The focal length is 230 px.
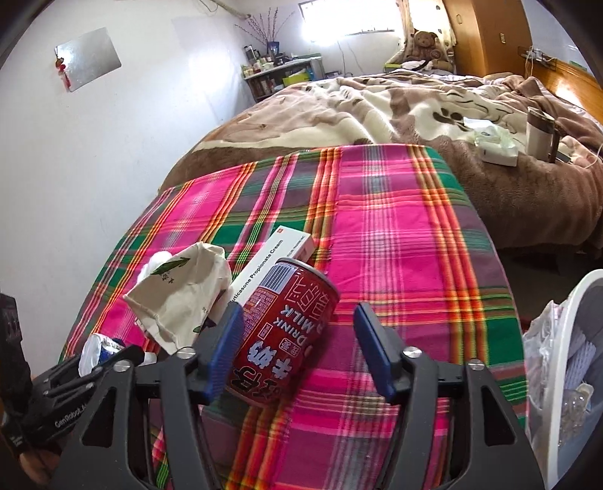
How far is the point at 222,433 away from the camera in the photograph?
118mm

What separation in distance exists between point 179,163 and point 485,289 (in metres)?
0.783

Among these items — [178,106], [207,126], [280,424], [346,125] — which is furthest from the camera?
[207,126]

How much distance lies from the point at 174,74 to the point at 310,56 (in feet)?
4.575

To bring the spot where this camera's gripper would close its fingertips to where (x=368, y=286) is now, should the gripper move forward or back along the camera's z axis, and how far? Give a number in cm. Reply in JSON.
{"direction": "forward", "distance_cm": 3.7}

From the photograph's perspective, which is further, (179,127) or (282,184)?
(179,127)

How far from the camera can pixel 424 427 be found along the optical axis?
0.133 feet

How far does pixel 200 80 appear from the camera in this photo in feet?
4.358

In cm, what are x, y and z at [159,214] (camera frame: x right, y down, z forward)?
(-24.9, -6.7, 36.9)

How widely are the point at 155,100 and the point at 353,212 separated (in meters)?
1.551

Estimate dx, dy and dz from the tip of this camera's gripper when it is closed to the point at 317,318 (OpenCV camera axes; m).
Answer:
(0.012, 0.003, 0.005)

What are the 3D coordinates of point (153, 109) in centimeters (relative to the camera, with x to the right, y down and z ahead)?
(-88.6, -88.8, 104.9)

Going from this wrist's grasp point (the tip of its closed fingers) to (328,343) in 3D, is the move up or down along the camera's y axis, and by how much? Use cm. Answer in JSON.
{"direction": "down", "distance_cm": 2.6}

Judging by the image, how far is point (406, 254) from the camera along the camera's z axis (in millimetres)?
173

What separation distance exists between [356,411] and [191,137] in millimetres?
1730

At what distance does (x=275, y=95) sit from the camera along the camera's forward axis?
3.445ft

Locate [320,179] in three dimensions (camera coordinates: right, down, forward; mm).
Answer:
(30, -89, 280)

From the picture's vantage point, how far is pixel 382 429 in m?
0.097

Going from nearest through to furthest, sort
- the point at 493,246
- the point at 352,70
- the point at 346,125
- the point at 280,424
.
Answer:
the point at 280,424 → the point at 493,246 → the point at 346,125 → the point at 352,70

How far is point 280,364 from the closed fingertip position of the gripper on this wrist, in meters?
0.030

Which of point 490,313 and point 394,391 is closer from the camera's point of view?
point 394,391

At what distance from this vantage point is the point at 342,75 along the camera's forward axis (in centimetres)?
185.0

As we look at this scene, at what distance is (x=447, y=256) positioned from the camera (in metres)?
0.159

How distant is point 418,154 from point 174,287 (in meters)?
0.327

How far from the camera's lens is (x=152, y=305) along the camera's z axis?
16.0 centimetres

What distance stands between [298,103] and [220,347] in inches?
38.49

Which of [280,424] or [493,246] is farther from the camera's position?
[493,246]
